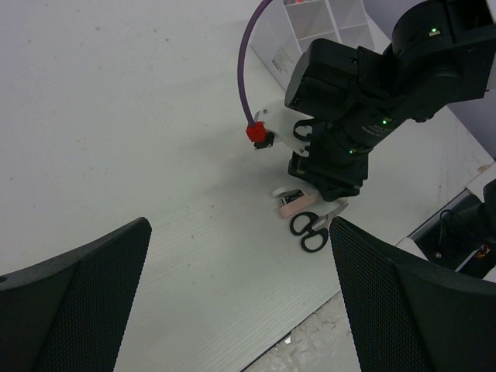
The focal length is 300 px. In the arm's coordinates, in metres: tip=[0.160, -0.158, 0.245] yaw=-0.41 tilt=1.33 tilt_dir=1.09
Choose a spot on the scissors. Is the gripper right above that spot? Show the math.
Scissors: pixel (318, 221)
Spot straight below the gripper: (186, 301)
Error right in the image ≈ 0.181 m
Error up in the image ≈ 0.118 m
Image right, in the arm's axes = (cos(yaw), sin(yaw)) = (cos(-0.41), sin(-0.41)) = (0.917, -0.399)
Image up, in the arm's axes = (-sin(yaw), cos(yaw)) = (0.399, 0.917)
Move = error right · image right + error up · image up = 0.181 · (0.917, -0.399) + 0.118 · (0.399, 0.917) = (0.213, 0.036) m
Target = tip + move = (0.160, -0.158) + (0.213, 0.036) = (0.373, -0.122) m
Distance to move = √(0.213² + 0.036²) = 0.216 m
Lined up (within 0.02 m)? 0.216 ≥ 0.02, so no
